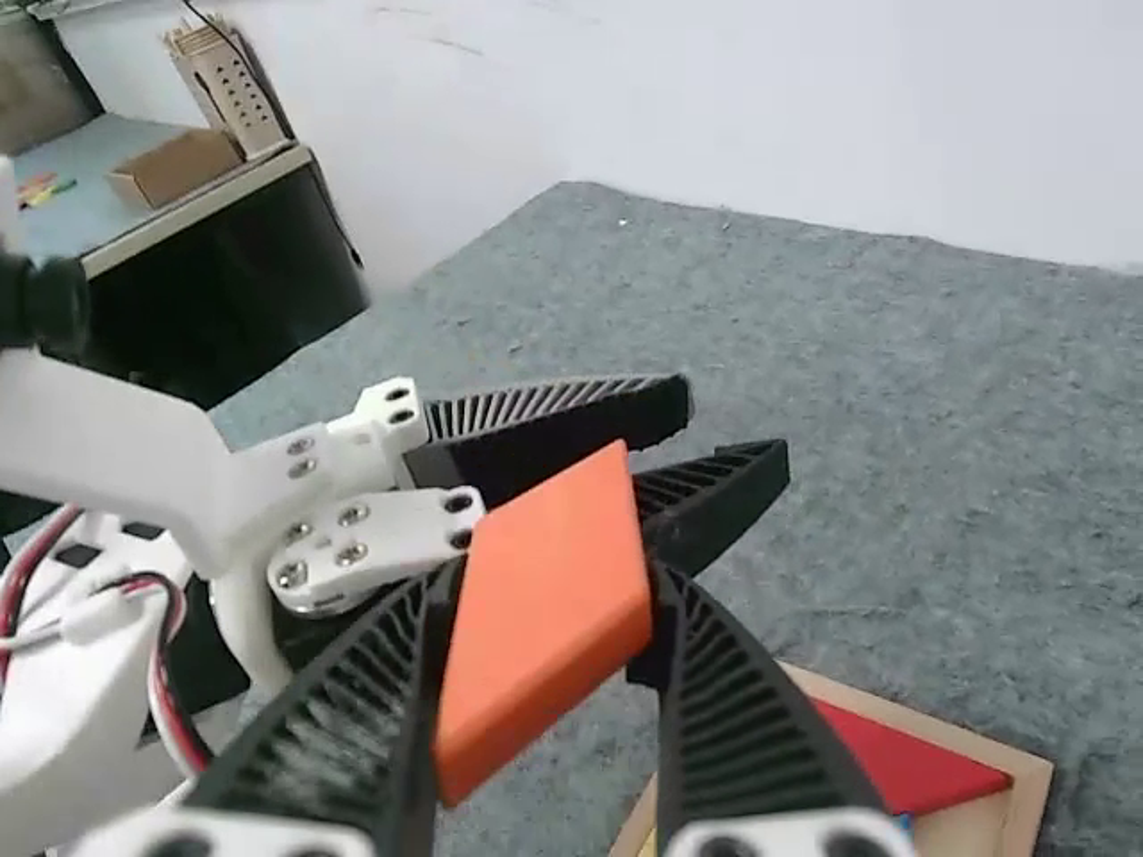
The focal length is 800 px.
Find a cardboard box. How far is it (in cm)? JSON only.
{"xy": [170, 170], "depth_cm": 131.9}
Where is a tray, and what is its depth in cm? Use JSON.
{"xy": [1022, 786], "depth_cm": 29.2}
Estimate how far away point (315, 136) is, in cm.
128.4
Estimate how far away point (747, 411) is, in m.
0.486
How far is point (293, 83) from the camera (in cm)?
122.0
